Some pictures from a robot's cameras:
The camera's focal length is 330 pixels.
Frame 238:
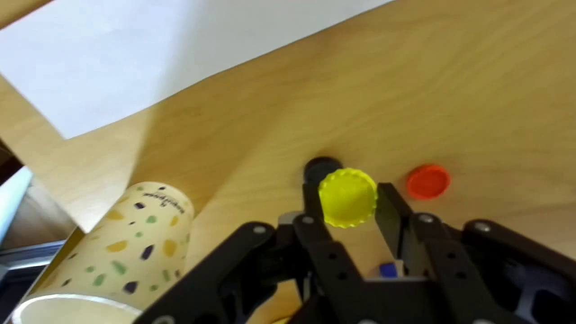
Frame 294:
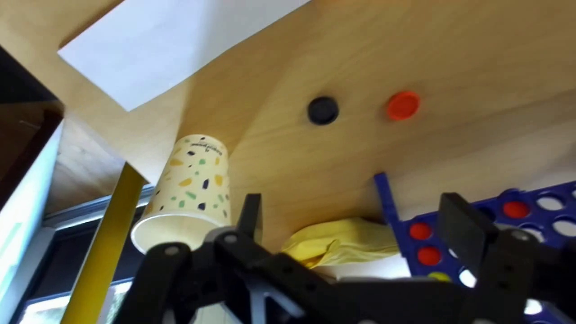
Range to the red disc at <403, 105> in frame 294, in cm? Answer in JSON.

{"result_cm": 33}

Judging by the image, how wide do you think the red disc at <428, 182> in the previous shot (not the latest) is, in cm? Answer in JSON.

{"result_cm": 3}

